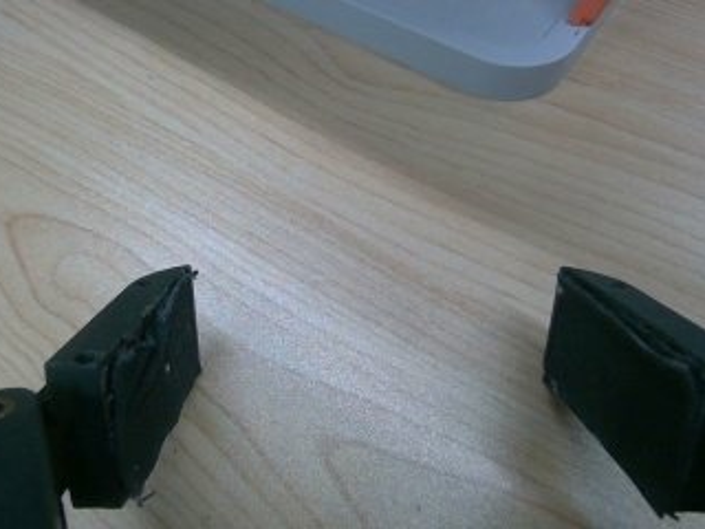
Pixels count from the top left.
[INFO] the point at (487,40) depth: 141 mm
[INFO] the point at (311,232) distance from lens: 118 mm
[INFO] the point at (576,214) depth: 124 mm
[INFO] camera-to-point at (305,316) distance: 107 mm
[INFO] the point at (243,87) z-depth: 143 mm
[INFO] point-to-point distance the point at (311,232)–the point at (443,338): 40 mm
